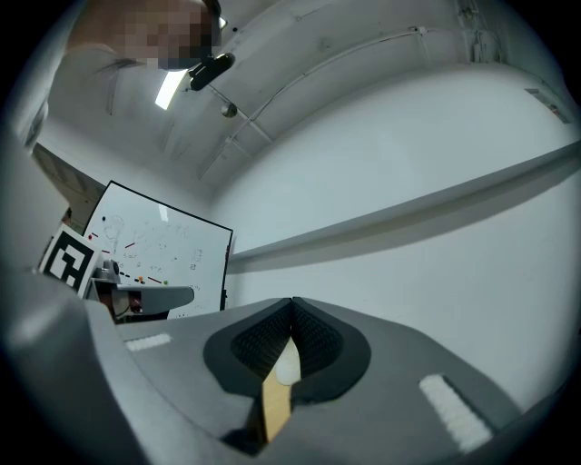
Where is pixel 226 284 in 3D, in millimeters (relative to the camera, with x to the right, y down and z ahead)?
(-730, 610, 1365)

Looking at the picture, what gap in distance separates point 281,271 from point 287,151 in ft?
3.845

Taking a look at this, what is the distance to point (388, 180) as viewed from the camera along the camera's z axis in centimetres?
58.6

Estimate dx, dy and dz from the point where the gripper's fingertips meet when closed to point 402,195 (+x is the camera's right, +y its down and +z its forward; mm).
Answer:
(510, -208, 412)

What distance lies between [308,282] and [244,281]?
2.231 feet

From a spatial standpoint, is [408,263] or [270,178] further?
[270,178]

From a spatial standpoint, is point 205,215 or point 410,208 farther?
point 205,215

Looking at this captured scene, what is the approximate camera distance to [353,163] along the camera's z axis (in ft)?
2.470

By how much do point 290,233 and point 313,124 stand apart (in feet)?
4.000

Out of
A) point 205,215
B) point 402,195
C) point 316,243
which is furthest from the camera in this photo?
point 205,215

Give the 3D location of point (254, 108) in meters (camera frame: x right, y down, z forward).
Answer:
(-0.466, -1.485, 1.321)

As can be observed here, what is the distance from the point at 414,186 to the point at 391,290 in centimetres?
49.7

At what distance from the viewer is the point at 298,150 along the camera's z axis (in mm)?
1193

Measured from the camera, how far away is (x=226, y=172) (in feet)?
7.180

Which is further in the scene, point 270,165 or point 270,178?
point 270,165

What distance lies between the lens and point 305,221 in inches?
32.13

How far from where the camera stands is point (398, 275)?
538mm

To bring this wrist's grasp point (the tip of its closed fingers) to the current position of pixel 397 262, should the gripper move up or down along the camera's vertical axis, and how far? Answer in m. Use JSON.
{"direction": "down", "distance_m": 0.106}

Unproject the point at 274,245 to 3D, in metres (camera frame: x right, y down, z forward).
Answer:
(-0.130, 0.117, 0.976)

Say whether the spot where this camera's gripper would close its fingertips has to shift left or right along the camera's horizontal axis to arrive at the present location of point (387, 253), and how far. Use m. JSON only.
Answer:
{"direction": "right", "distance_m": 0.487}

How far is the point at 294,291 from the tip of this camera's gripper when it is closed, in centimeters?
82.9

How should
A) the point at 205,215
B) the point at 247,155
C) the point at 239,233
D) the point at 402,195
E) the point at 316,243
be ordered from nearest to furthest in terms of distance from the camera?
the point at 402,195 → the point at 316,243 → the point at 239,233 → the point at 247,155 → the point at 205,215

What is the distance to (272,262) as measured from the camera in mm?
1066

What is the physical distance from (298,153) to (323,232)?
2.745ft

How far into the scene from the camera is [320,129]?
112.6 centimetres

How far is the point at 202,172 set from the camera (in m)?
2.183

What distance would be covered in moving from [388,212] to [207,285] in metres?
1.287
